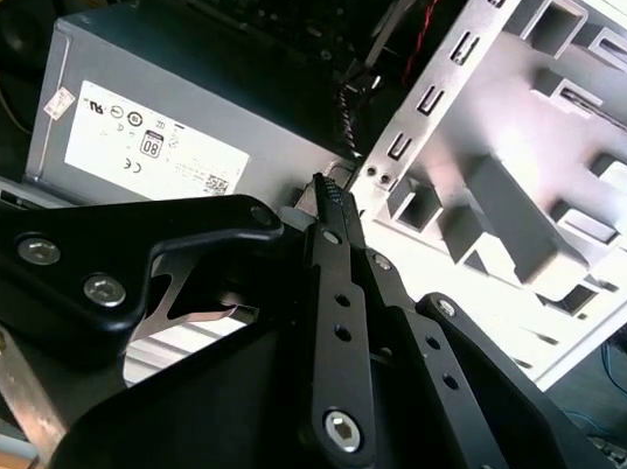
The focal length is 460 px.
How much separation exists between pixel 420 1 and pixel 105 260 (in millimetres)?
154

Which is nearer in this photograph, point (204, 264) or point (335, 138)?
point (204, 264)

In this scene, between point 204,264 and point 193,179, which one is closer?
point 204,264

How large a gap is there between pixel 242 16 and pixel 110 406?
0.300 metres

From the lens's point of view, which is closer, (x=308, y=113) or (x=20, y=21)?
(x=308, y=113)

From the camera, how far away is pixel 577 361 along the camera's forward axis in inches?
19.77

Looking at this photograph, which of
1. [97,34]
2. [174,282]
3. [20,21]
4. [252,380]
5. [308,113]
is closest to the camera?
[252,380]

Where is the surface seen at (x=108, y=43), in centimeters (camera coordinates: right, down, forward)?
(-8.4, -7.8, 18.4)

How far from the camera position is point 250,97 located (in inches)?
8.46

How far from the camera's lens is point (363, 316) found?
0.314 feet

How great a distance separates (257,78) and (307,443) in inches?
8.70

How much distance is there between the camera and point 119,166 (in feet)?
0.696

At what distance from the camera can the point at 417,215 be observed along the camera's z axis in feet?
1.208

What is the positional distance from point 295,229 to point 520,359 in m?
0.455

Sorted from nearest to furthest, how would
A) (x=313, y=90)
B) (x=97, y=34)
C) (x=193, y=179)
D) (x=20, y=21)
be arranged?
(x=97, y=34), (x=193, y=179), (x=313, y=90), (x=20, y=21)

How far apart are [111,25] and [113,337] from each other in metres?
0.181

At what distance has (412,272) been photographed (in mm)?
438

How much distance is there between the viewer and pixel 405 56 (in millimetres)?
187

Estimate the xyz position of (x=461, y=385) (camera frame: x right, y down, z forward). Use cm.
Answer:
(2.8, 2.8, 8.8)

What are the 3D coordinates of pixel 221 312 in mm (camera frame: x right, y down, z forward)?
(-22, 19, 111)

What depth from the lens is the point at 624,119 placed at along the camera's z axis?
0.355 m

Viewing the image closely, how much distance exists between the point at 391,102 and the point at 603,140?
24.6 cm

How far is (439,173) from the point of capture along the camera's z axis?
380 millimetres
